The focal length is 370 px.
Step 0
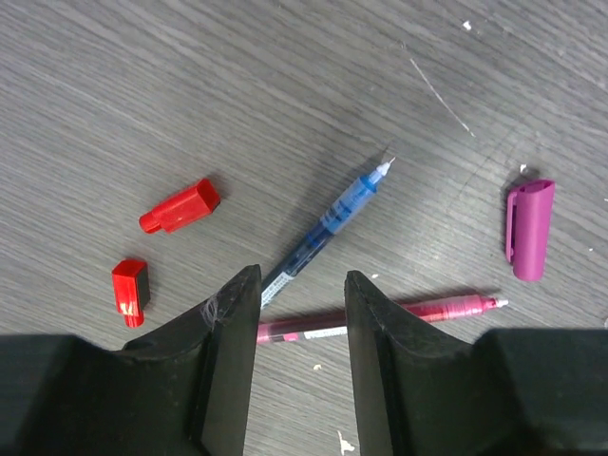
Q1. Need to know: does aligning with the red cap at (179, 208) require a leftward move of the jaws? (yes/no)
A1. Yes

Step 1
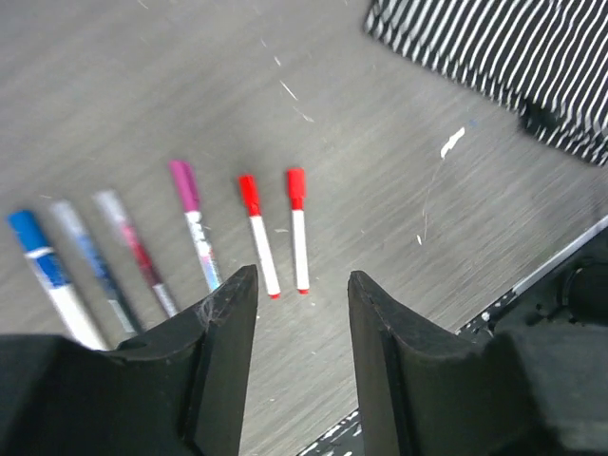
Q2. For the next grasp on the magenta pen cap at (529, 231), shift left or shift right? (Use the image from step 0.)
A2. Right

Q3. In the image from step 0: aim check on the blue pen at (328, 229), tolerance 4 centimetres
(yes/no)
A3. Yes

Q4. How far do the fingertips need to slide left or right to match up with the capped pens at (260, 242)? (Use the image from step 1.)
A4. Left by 3.4 centimetres

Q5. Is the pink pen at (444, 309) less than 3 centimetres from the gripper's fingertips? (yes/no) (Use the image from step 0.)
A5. No

